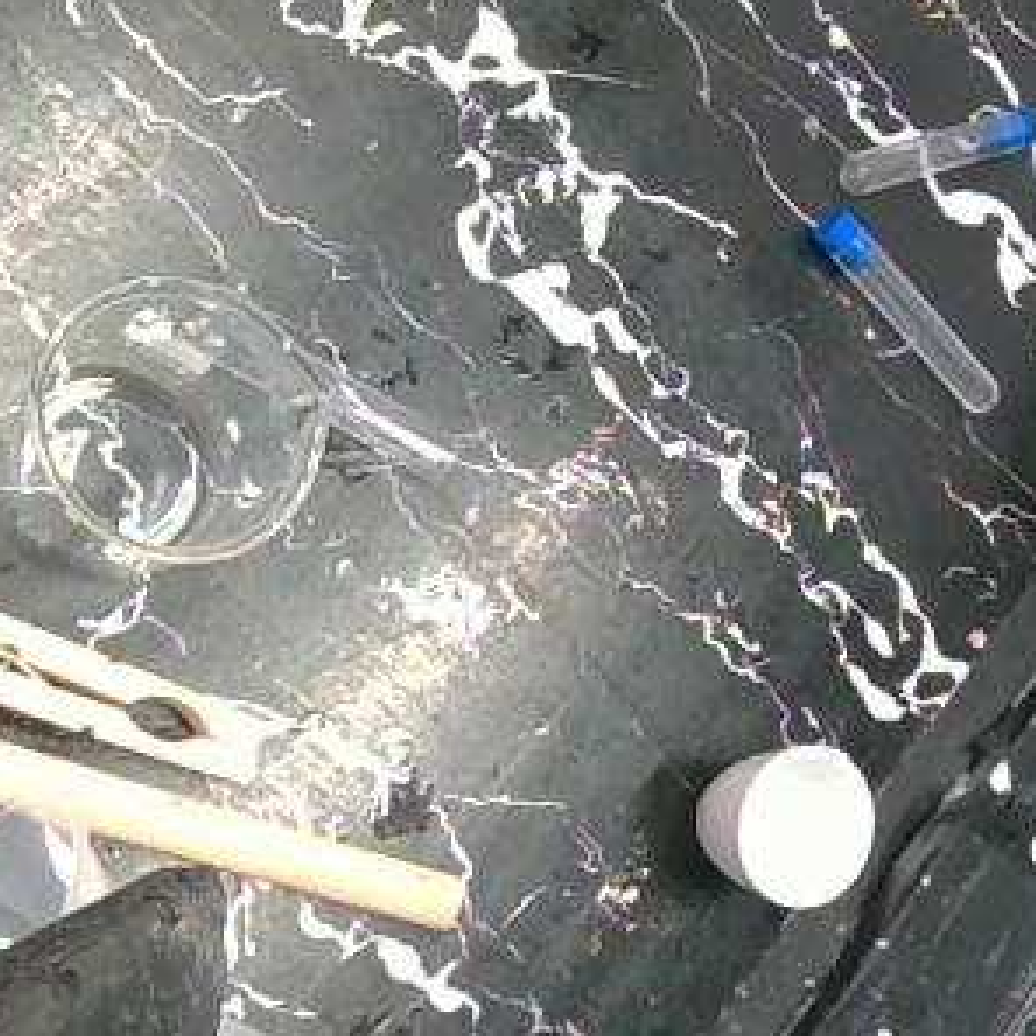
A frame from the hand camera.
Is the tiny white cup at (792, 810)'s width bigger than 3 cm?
yes
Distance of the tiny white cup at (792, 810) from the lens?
I'd estimate 42 cm.
